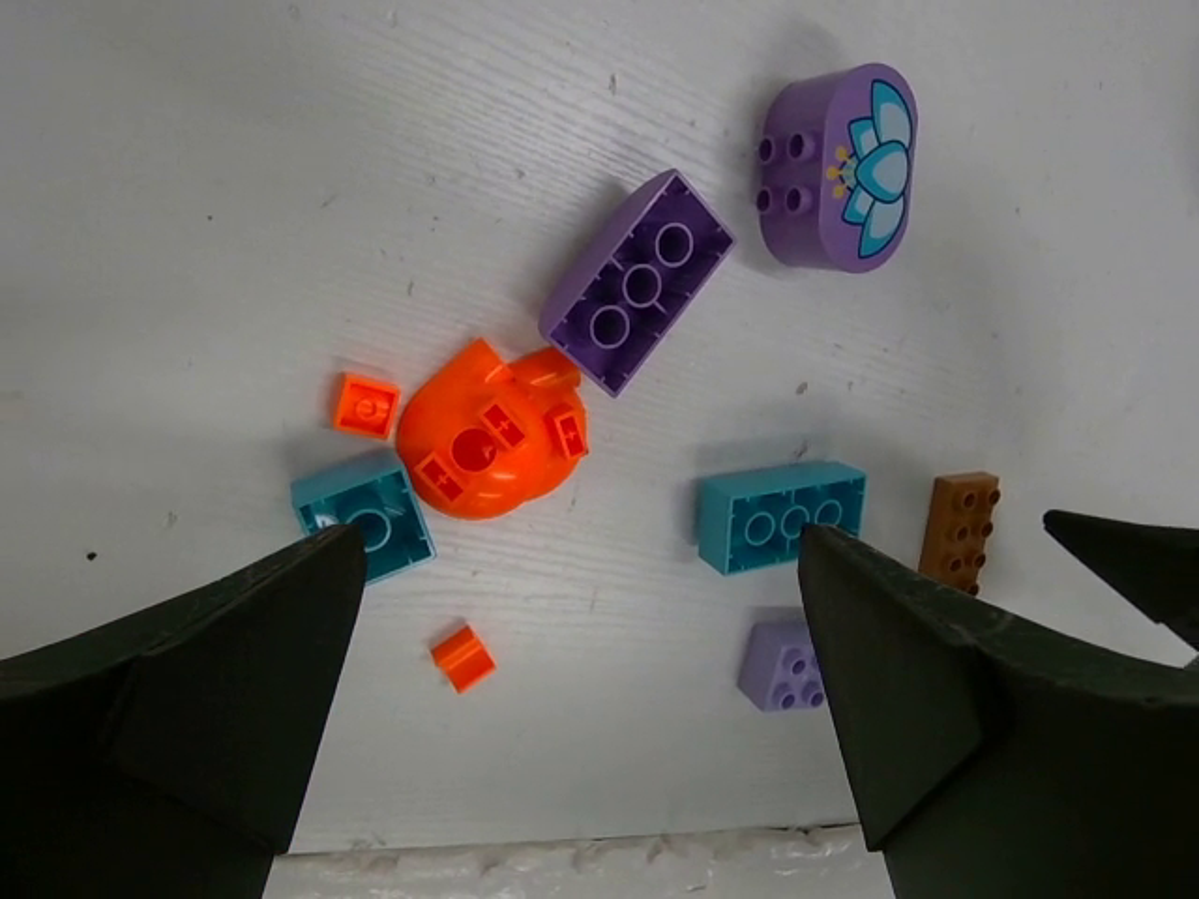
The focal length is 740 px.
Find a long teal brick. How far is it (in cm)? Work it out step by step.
Location: (784, 512)
Endpoints: (696, 529), (864, 501)
Apparent size = √((864 - 696)² + (529 - 501)²) = 170 px
Physical size ≈ 6.9 cm
Distance from the camera = focal length · physical size / apparent size = 740 · 6.9 / 170 = 30.0 cm
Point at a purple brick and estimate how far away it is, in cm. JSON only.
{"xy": [636, 281], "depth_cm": 22.9}
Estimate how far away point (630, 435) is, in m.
0.260
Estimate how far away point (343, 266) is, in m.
0.205
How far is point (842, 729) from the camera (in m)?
0.125
